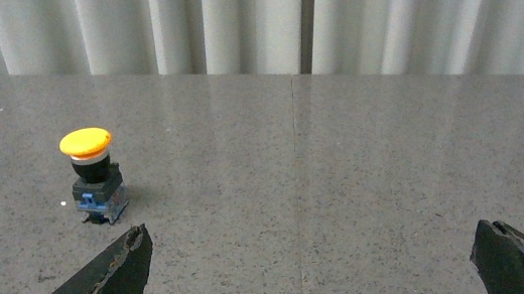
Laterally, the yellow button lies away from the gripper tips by fifteen centimetres to the left.
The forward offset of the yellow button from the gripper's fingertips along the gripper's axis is twenty centimetres.
